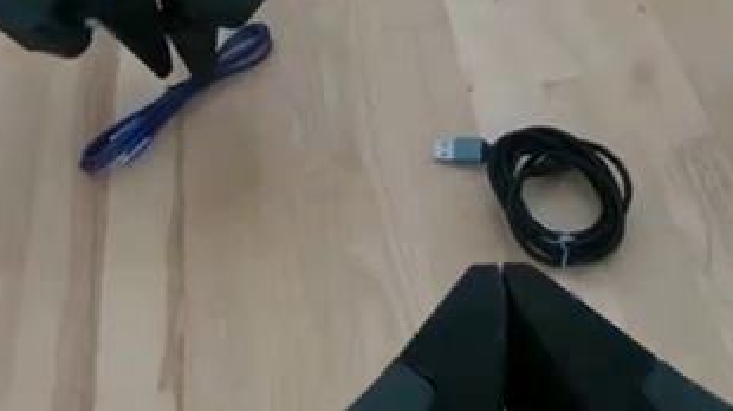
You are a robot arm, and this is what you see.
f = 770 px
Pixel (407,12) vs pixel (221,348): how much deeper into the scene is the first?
Approximately 11.5 cm.

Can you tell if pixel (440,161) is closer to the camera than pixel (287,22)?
yes

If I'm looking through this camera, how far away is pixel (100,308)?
It's 44.3 cm away.

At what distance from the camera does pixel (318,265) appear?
Somewhere near 43.9 cm.

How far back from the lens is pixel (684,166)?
I'd say 44.2 cm.

